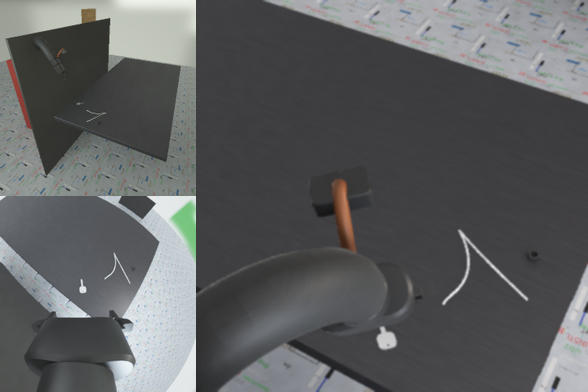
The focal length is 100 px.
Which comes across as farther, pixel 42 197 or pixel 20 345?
pixel 42 197

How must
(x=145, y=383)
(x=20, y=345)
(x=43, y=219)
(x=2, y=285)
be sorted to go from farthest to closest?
(x=145, y=383)
(x=2, y=285)
(x=43, y=219)
(x=20, y=345)

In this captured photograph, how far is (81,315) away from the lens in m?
1.321

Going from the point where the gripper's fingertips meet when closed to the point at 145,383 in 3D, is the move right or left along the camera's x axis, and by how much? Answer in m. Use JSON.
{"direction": "right", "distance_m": 1.260}

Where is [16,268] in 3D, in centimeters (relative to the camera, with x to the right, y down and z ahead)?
(-127.0, -40.4, 112.0)

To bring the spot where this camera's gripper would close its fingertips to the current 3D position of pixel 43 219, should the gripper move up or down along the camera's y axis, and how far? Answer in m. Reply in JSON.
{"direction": "up", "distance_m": 0.494}

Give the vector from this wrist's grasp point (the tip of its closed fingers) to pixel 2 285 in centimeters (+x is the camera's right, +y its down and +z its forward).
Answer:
(-73.5, -11.1, 34.2)

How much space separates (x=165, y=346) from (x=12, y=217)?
3127 millimetres

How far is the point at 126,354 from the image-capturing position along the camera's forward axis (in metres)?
0.065

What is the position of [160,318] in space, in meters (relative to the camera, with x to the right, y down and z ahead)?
(1.289, 0.490, 1.715)

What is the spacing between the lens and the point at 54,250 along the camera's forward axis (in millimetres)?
403

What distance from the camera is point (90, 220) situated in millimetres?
482

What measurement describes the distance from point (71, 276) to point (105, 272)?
0.524 ft

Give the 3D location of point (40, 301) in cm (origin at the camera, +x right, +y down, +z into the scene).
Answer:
(-78.6, 11.0, 118.7)

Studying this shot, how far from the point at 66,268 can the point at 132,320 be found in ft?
4.722

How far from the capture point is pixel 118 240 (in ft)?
1.666

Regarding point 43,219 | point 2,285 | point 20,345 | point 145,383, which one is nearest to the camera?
point 20,345

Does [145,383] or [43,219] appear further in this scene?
[145,383]

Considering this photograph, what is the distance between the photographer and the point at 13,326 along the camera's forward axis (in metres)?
0.302

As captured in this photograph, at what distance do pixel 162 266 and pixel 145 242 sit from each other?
1.844 meters

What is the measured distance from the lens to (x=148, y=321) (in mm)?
1619

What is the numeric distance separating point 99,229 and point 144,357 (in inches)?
84.51

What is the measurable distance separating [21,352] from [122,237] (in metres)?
0.746

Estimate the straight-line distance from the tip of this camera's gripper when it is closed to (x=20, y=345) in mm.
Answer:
315

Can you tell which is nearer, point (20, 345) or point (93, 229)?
point (20, 345)

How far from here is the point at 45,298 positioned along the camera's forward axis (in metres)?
1.214

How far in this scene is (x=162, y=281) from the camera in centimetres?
185.5
